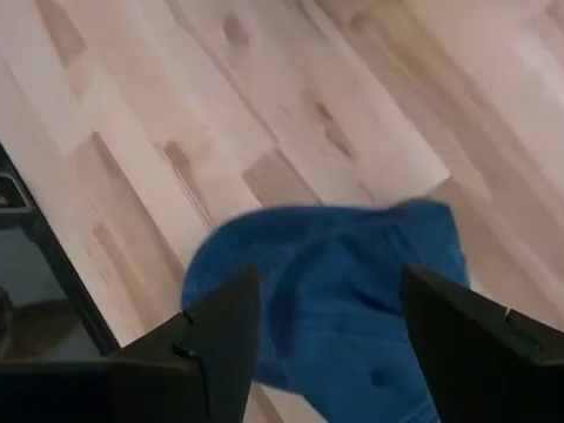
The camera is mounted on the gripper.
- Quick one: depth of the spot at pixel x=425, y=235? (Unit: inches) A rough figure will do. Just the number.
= 9
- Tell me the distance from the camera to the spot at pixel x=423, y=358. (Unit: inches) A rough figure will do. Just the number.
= 4
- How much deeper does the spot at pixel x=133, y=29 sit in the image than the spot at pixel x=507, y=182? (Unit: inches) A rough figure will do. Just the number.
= 4
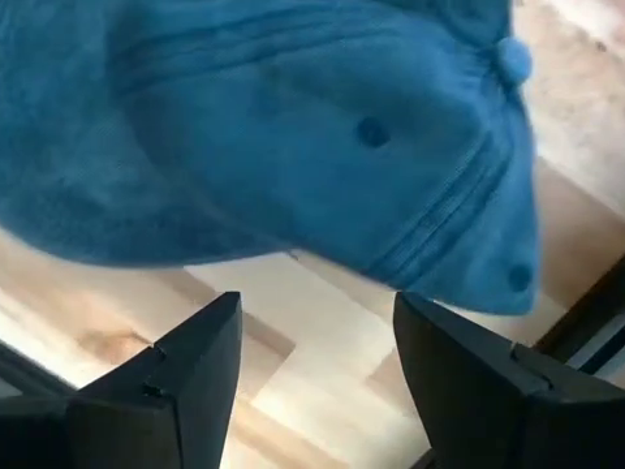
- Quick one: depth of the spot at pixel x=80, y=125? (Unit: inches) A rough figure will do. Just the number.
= 5
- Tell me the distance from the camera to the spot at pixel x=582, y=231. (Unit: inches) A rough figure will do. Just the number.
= 7
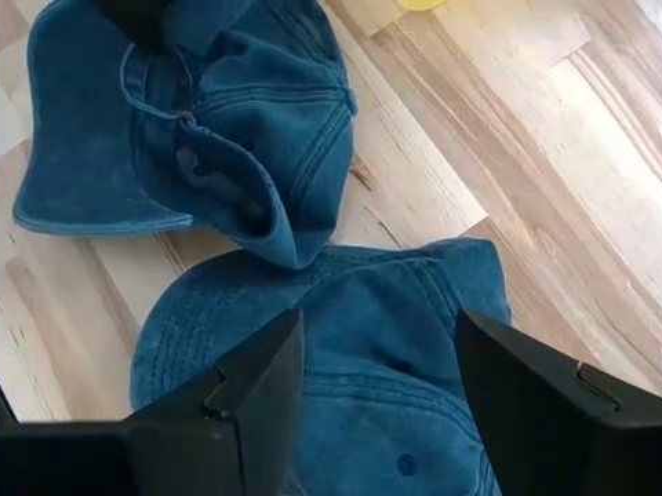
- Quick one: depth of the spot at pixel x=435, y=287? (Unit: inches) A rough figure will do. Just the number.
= 9
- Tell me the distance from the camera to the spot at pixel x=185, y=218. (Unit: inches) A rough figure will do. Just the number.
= 9
